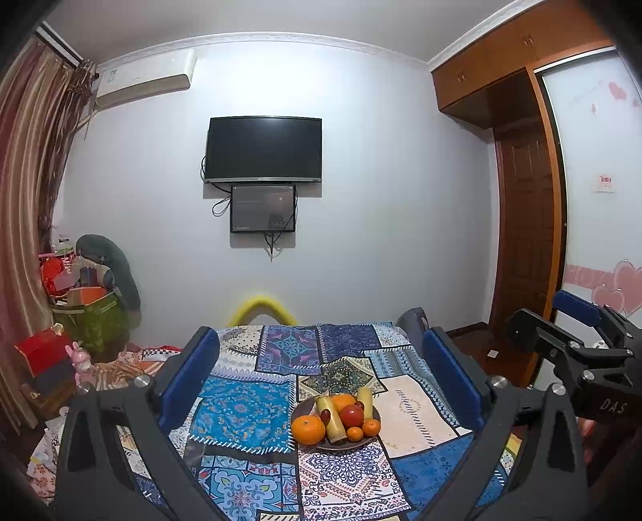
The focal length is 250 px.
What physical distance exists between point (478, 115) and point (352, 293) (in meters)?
1.906

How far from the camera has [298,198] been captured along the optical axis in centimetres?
153.3

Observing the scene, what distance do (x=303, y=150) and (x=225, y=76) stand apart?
2.787ft

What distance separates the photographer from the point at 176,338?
1.444 metres

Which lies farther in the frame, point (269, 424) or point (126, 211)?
point (126, 211)

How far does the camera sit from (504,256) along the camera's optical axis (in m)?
1.831

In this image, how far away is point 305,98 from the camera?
144.6cm

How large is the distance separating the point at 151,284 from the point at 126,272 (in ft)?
0.678

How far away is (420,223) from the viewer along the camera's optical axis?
5.752 feet

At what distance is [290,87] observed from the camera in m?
1.410

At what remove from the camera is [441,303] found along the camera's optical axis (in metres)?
1.906

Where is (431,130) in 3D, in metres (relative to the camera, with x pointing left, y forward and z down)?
(-0.893, 1.688, -1.049)

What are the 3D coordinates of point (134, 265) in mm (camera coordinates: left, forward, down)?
(1270, 1316, 47)

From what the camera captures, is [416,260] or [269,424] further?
[416,260]

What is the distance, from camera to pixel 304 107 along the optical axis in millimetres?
1454

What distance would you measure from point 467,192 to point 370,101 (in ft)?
3.687

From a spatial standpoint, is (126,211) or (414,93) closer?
(126,211)

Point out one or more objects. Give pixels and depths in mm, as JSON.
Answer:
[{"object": "red apple", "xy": [351, 415], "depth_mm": 416}, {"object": "blue patchwork cloth", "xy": [241, 413], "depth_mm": 454}, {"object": "wooden door", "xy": [526, 225], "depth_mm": 1559}]
